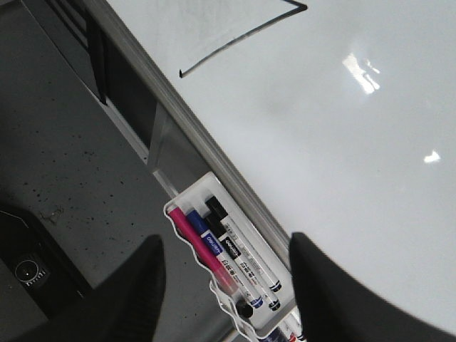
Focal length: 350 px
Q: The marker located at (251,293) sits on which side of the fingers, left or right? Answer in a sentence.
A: Relative to my fingers, the marker located at (251,293) is on my right.
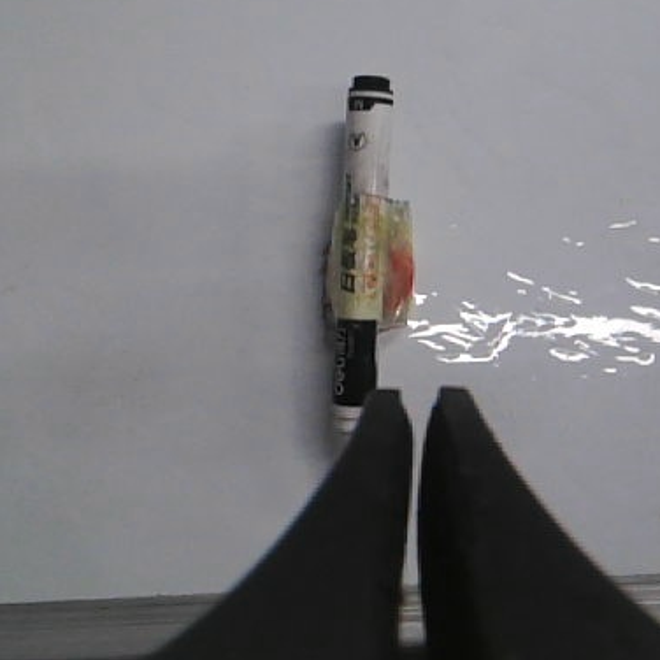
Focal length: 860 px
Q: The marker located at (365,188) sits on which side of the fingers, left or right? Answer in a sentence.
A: Relative to my fingers, the marker located at (365,188) is on my left.
